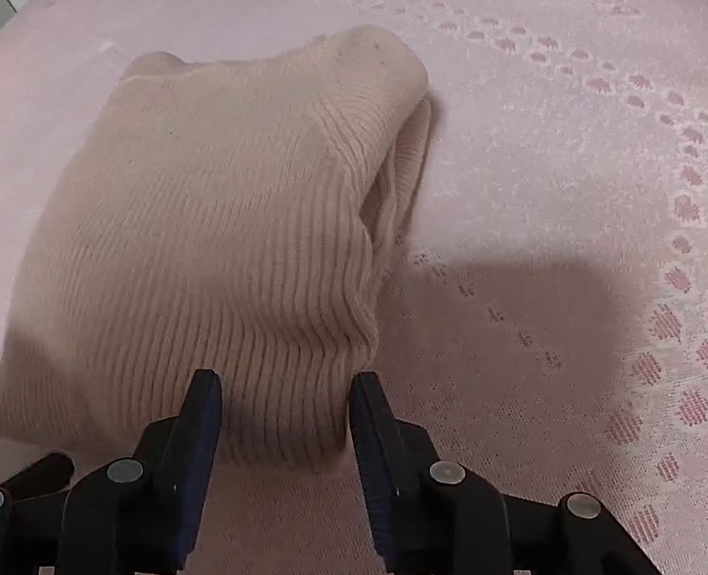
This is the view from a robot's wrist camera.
Depth order question: does point column 477, row 132 come after point column 168, row 302 going away from the camera? (Y/N) Answer: Y.
Distance from the folded beige ribbed sweater at column 230, row 237 to the pink bed at column 539, row 71 in inches? Answer: 9.8 inches.
Range to the pink bed at column 539, row 71 in inches? Answer: 10.8 inches.
Is the folded beige ribbed sweater at column 230, row 237 nearer the camera than point column 505, row 123, or is it the reverse? Answer: The folded beige ribbed sweater at column 230, row 237.
Distance from point column 168, row 451 to point column 17, row 463 in inches? Answer: 7.9 inches.
please estimate depth for point column 17, row 463
In inches, please. Answer: 7.7 inches.
depth from camera for point column 447, row 186
In inches, please. Answer: 9.4 inches.
